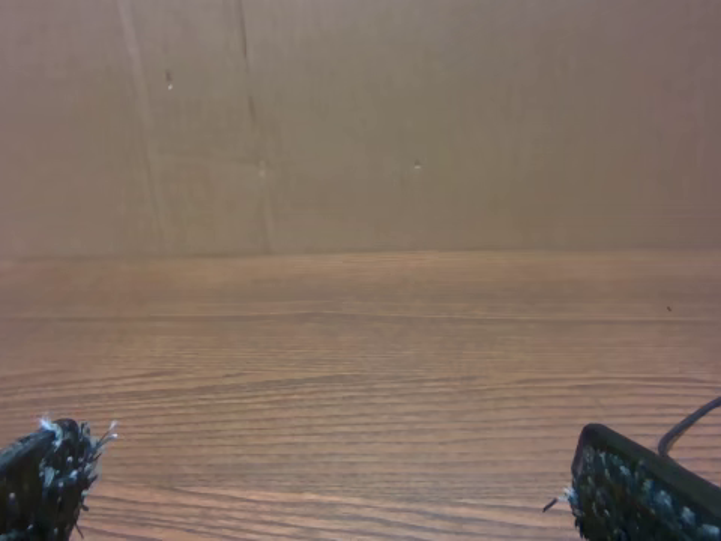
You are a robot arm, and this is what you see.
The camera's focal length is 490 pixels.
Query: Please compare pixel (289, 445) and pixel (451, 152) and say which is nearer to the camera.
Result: pixel (289, 445)
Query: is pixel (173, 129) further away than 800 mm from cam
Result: no
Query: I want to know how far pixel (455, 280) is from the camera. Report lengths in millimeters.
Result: 559 mm
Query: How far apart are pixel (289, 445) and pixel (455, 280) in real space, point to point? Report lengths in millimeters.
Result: 291 mm
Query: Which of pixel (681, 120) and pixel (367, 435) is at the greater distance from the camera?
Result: pixel (681, 120)
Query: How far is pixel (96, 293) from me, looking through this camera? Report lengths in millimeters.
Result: 572 mm
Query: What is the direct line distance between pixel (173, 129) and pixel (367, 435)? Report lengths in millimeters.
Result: 449 mm
